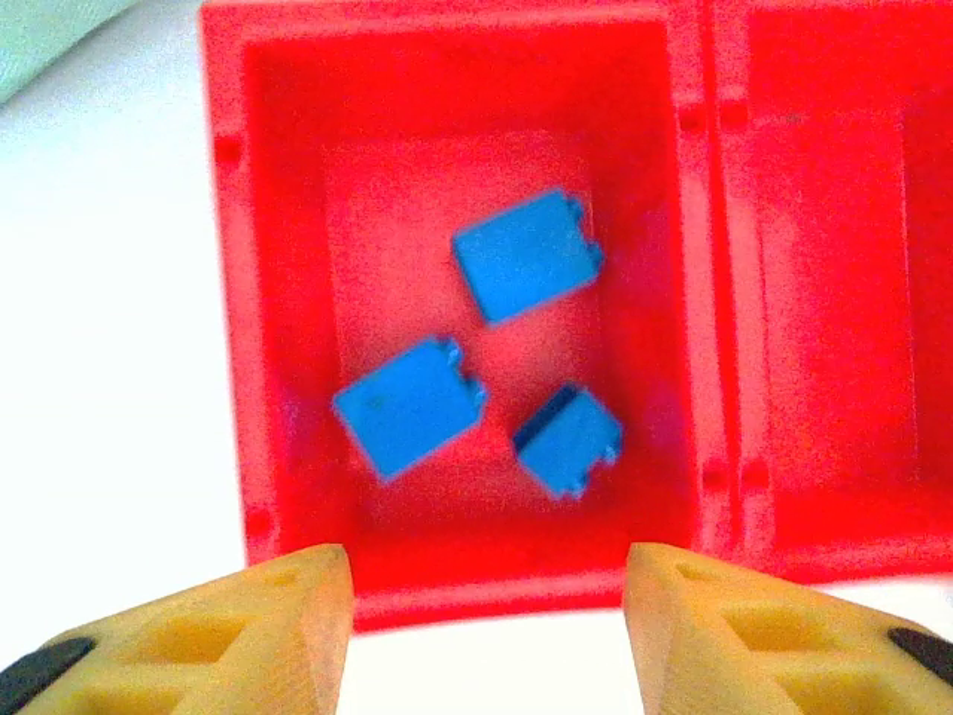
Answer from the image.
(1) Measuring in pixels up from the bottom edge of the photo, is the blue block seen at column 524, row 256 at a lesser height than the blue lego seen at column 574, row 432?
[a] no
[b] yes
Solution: [a] no
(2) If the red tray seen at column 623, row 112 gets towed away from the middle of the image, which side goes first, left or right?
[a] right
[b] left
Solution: [a] right
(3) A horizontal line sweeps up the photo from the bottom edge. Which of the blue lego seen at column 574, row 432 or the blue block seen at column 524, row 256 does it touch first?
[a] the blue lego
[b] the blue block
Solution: [a] the blue lego
